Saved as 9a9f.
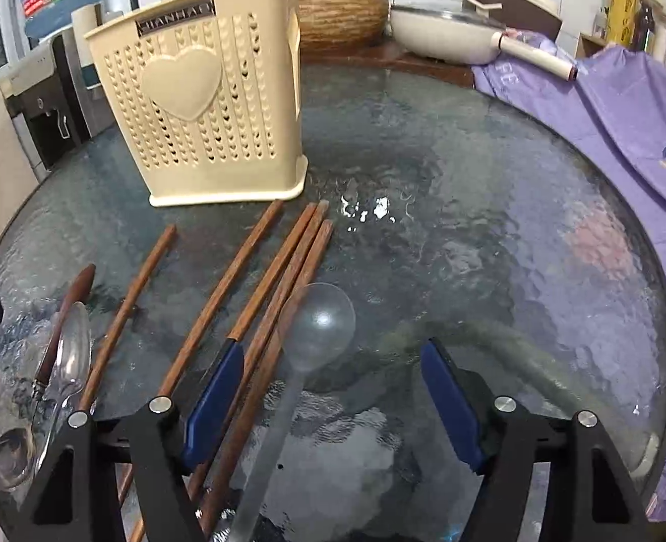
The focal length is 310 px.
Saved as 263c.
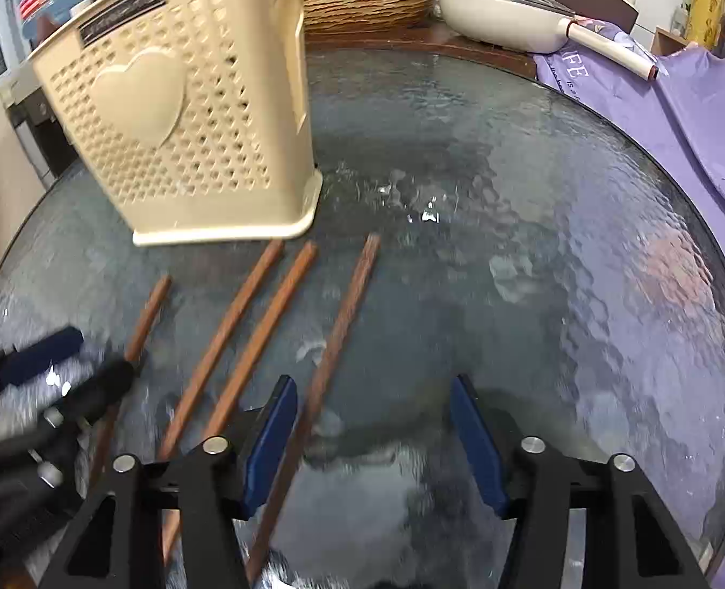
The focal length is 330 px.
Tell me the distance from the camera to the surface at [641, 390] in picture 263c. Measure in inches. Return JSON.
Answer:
{"estimate_in": 4.6}
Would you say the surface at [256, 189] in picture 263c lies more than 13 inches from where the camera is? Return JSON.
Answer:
{"estimate": false}
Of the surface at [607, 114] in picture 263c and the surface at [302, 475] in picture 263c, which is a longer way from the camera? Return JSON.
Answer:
{"estimate": "surface at [607, 114] in picture 263c"}
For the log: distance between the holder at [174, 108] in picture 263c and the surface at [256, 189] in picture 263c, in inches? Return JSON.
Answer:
{"estimate_in": 2.4}
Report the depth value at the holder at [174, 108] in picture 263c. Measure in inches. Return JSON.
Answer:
{"estimate_in": 4.4}
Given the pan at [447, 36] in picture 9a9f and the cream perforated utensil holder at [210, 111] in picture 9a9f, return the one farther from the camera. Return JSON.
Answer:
{"estimate": "pan"}
